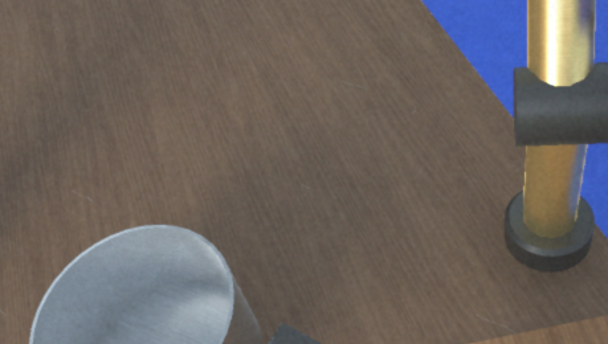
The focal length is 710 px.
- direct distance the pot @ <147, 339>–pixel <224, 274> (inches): 4.0
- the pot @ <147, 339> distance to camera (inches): 25.7
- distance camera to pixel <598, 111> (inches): 18.3
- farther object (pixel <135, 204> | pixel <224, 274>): pixel <135, 204>
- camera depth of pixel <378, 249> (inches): 26.1
